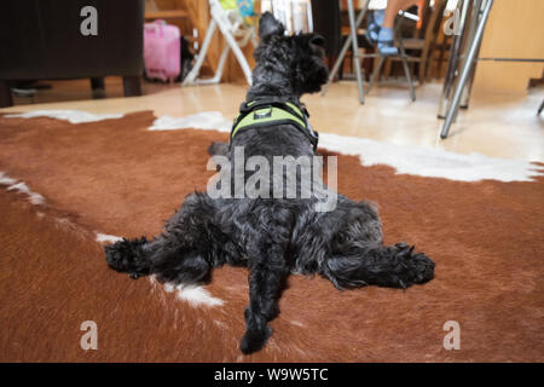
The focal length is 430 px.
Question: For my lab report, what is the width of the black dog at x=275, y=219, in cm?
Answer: Something like 40.2 cm.

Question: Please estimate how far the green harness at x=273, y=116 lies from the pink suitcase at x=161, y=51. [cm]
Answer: It's about 235.7 cm.

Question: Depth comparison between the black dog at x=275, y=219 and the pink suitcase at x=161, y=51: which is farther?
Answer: The more distant is the pink suitcase.

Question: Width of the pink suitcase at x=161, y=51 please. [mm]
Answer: About 251 mm.

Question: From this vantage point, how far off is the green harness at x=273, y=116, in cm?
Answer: Close to 89.9 cm.

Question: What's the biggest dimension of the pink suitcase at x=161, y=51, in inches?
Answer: Roughly 16.1 in at its longest.

